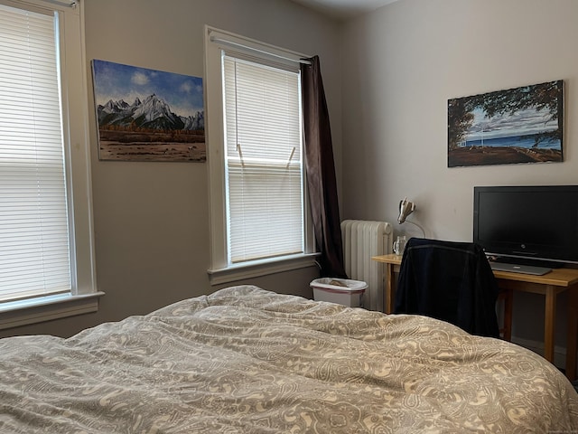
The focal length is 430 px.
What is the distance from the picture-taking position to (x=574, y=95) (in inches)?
105

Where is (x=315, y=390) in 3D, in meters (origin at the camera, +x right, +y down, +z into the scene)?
(0.07, 0.44, 1.11)

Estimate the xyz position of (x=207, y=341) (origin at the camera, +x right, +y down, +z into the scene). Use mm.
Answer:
(-286, 435, 1513)

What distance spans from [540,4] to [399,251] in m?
1.90

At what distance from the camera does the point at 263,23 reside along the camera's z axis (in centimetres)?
327

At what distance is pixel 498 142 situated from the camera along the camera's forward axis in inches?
118

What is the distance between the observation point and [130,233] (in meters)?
2.59

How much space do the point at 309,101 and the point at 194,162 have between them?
4.00 feet

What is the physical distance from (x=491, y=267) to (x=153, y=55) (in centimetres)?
248

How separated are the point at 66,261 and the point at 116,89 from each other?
1012 mm

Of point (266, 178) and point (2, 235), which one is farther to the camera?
point (266, 178)

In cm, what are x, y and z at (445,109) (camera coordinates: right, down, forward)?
(119, -81, 327)

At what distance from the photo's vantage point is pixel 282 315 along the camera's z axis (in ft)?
5.65

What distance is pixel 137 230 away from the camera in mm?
2621

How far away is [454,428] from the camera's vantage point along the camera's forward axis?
93 cm

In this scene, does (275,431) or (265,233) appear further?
(265,233)

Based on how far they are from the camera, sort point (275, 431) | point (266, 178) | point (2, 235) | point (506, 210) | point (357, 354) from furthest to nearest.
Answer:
1. point (266, 178)
2. point (506, 210)
3. point (2, 235)
4. point (357, 354)
5. point (275, 431)

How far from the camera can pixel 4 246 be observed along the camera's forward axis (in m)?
2.19

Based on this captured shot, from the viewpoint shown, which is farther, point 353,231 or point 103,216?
point 353,231

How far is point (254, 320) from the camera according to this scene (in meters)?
1.64

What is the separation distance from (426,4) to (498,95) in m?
0.97

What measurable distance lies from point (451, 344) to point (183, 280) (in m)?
1.91

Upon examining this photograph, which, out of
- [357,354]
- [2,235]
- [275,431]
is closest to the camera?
[275,431]
